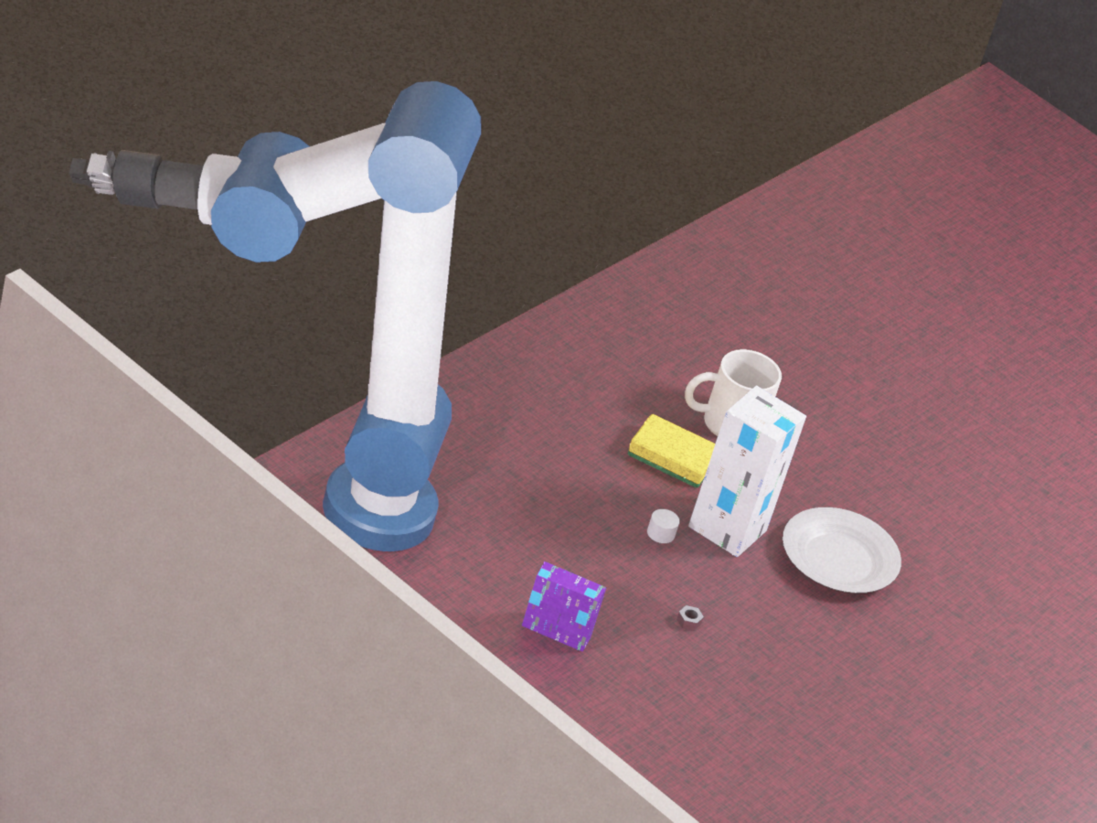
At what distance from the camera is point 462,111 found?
4.34m

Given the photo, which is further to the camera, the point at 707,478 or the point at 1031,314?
the point at 1031,314

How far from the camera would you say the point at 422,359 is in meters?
4.49

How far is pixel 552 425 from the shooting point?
4881mm

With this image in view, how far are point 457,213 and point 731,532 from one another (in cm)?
194.3

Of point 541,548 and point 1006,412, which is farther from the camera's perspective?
point 1006,412

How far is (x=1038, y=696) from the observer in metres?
4.70

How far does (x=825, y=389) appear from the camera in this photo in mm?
5052

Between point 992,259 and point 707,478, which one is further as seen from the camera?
point 992,259

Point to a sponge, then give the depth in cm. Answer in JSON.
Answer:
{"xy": [672, 450], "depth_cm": 485.5}

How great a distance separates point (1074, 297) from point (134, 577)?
1667 mm

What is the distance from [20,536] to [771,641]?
3.081ft

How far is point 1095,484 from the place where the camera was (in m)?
5.03

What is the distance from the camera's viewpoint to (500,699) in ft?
12.52

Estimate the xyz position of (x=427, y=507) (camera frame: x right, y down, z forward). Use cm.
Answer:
(-14.3, 11.4, 466.4)

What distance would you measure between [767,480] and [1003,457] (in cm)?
45.3

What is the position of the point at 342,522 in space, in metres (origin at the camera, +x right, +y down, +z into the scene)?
(-0.242, 0.130, 4.631)

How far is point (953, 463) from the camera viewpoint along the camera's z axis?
4997 millimetres

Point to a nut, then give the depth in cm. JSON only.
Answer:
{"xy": [687, 621], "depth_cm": 464.8}
